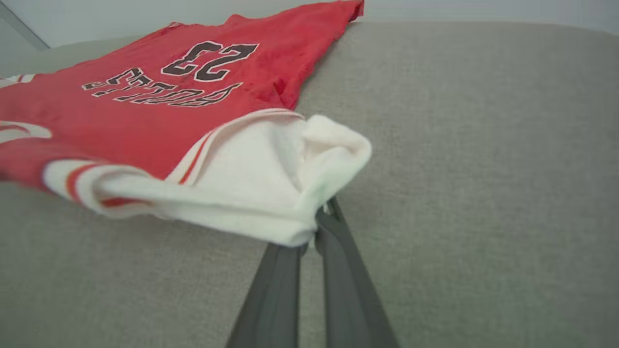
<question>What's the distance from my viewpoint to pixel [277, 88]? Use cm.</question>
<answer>The z-distance from the camera to pixel [277, 88] is 23.4cm.</answer>
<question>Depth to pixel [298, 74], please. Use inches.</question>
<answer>From where the picture was taken, pixel [298, 74] is about 9.6in away.</answer>
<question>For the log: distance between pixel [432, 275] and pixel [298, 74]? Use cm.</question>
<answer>Taking depth into account, pixel [432, 275] and pixel [298, 74] are 21.2cm apart.</answer>
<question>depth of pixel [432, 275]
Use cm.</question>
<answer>In this image, the depth of pixel [432, 275] is roughly 13.8cm.</answer>
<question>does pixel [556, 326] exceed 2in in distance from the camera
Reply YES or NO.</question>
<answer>YES</answer>
